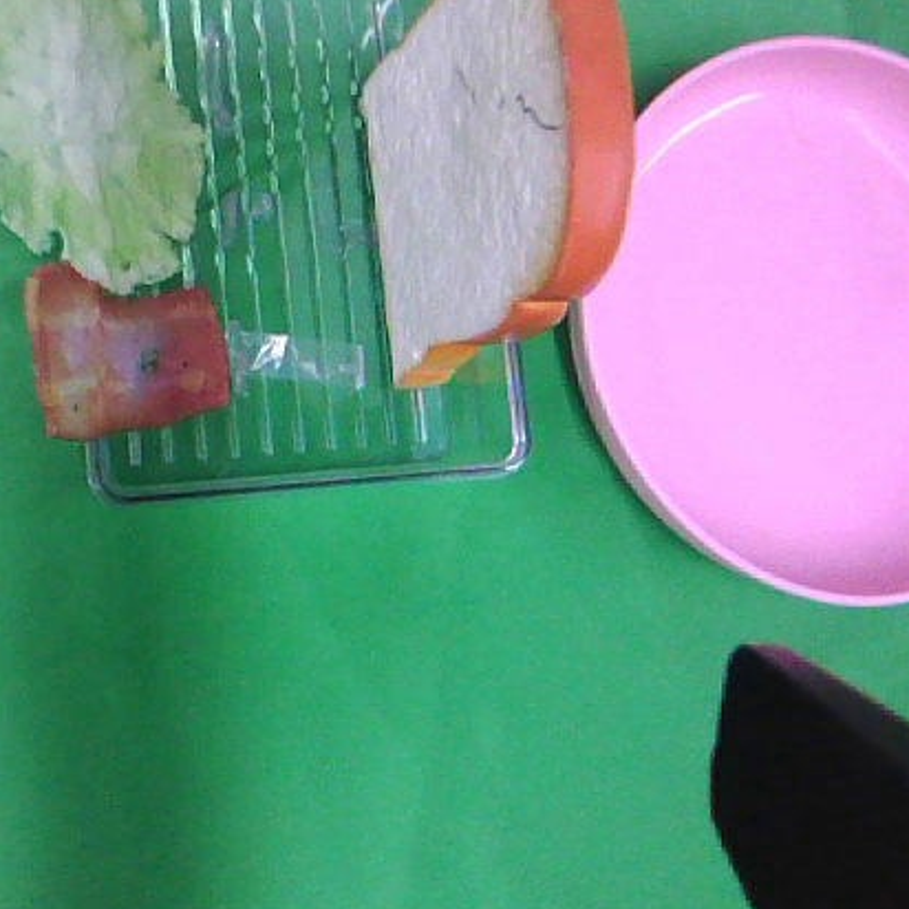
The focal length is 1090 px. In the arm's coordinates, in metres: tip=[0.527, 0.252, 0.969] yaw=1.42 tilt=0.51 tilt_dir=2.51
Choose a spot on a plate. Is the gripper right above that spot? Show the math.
Plate: at (797, 336)
Going straight down, the gripper lands at: (112, 600)
Gap right in the picture: about 0.256 m
Gap up in the picture: about 0.100 m
Picture right, in the arm's axes = (cos(yaw), sin(yaw)) = (cos(1.42), sin(1.42)) = (0.150, 0.989)
Picture up, in the arm's axes = (-sin(yaw), cos(yaw)) = (-0.989, 0.150)
Move = gap right * picture right + gap up * picture up = 0.256 * (0.150, 0.989) + 0.100 * (-0.989, 0.150) = (-0.061, 0.268) m
Goal = tip + move = (0.527, 0.252) + (-0.061, 0.268) = (0.466, 0.520) m
Distance to move = sqrt((-0.061)^2 + 0.268^2) = 0.275 m
Lined up (within 0.02 m)? 0.275 >= 0.02, so no
